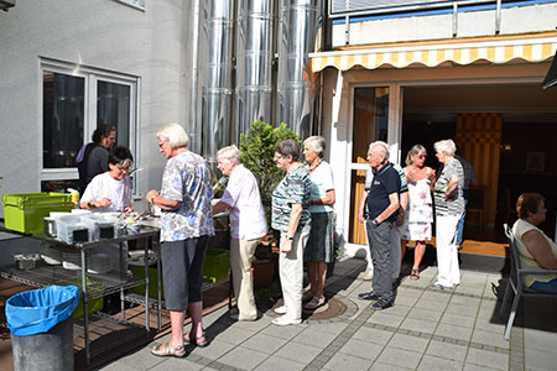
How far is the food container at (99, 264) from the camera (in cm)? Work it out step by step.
Endpoints: (87, 263), (110, 263)
Real size ≈ 20.6 cm
Size in the image = 110 - 87 = 23 px
Focal length ≈ 460 px
Distance = focal length × real size / size in the image = 460 × 20.6 / 23 = 412.0 cm
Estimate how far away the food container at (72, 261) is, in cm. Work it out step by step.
Endpoints: (71, 251), (71, 270)
Real size ≈ 16.9 cm
Size in the image = 270 - 251 = 19 px
Distance = focal length × real size / size in the image = 460 × 16.9 / 19 = 409.2 cm
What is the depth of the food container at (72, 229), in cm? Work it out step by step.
Endpoints: (56, 228), (94, 228)
Real size ≈ 28.3 cm
Size in the image = 94 - 56 = 38 px
Distance = focal length × real size / size in the image = 460 × 28.3 / 38 = 342.6 cm
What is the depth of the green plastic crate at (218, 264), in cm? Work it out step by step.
Endpoints: (214, 248), (214, 282)
Real size ≈ 34.3 cm
Size in the image = 282 - 248 = 34 px
Distance = focal length × real size / size in the image = 460 × 34.3 / 34 = 464.1 cm
